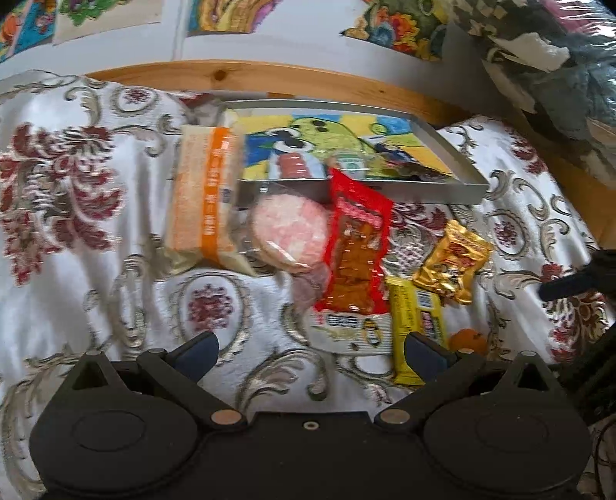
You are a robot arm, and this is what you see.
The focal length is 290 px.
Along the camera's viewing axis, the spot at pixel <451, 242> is 29.1 cm out.
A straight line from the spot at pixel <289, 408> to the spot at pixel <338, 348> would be 5.8 cm long.
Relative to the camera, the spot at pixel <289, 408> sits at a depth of 17.7 cm.
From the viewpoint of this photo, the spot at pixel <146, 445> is 4.2 cm away.
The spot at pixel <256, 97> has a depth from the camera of 41.9 cm.
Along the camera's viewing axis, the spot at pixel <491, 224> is 33.8 cm out.
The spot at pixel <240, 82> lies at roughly 39.6 cm from the camera.
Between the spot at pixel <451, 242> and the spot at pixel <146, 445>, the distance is 31.7 cm.
